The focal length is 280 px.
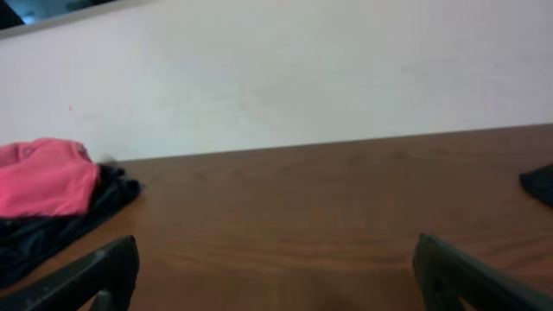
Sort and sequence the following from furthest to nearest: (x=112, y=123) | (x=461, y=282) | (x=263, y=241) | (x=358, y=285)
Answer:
(x=112, y=123)
(x=263, y=241)
(x=358, y=285)
(x=461, y=282)

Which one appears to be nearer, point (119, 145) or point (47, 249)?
point (47, 249)

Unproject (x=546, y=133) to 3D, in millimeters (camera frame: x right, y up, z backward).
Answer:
(496, 38, -506)

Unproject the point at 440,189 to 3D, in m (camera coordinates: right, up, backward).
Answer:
(0.257, -0.054, -0.430)

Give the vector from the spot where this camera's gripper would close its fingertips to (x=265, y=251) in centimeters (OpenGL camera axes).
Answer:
(-1.1, -10.1, -29.5)

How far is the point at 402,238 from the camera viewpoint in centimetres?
36.4

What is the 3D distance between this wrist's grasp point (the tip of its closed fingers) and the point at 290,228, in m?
0.336

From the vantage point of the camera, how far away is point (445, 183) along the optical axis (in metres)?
0.439

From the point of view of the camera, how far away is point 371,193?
454 mm

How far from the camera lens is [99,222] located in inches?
20.60

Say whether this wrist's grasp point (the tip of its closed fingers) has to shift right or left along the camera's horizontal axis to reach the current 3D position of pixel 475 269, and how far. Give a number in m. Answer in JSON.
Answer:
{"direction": "right", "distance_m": 0.050}

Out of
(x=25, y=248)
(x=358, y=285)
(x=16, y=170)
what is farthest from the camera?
(x=16, y=170)

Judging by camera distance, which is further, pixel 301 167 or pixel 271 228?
pixel 301 167

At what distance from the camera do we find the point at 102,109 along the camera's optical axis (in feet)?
2.329

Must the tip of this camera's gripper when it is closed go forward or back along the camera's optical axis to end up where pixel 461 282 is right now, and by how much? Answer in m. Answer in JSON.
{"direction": "back", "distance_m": 0.023}

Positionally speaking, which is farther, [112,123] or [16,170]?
[112,123]

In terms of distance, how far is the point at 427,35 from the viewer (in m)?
0.504

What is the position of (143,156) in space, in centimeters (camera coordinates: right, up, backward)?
(-35.8, -0.7, -76.4)

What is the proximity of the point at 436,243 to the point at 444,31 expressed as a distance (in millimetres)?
544

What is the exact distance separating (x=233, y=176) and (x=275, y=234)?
0.202 metres

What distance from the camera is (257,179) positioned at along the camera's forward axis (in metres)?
0.559

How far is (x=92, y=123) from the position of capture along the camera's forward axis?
73.8 centimetres

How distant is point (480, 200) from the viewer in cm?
39.4

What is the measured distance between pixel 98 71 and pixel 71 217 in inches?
13.88

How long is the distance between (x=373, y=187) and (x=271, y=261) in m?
0.213

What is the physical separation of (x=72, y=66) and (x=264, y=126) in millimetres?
485

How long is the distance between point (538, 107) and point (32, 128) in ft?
3.986
